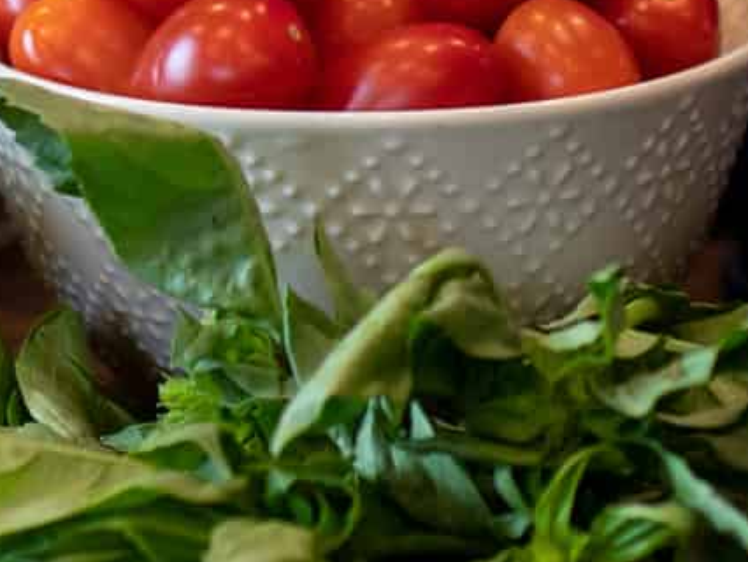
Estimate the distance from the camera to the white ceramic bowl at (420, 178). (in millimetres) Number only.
734
